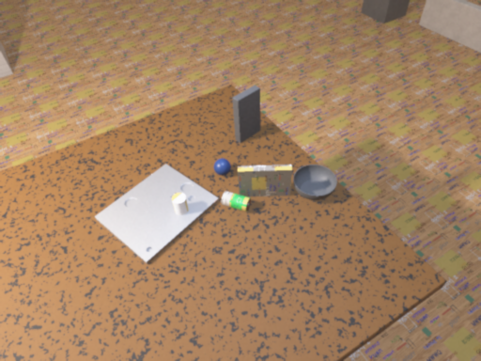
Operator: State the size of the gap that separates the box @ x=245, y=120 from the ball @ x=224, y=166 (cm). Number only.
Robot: 9.6
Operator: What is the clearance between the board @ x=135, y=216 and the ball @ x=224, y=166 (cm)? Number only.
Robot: 5.4
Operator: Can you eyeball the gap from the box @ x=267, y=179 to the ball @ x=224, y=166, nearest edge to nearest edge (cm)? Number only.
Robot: 5.6
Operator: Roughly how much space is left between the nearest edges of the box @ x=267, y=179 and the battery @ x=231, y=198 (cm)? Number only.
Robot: 1.0
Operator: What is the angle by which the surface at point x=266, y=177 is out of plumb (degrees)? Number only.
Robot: 0
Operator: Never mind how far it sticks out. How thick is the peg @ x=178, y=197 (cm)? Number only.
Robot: 3.1
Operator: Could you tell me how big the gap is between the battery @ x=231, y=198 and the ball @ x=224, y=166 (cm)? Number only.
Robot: 6.1
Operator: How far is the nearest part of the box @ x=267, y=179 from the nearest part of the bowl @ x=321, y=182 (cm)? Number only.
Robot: 0.7
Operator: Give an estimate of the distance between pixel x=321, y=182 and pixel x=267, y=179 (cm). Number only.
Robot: 15.1
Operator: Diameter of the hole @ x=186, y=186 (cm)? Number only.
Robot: 3.1
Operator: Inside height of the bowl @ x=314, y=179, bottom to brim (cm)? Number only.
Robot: 3.4
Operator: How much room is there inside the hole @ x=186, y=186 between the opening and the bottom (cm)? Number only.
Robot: 0.5
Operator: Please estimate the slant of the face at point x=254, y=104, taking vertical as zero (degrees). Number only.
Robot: 0
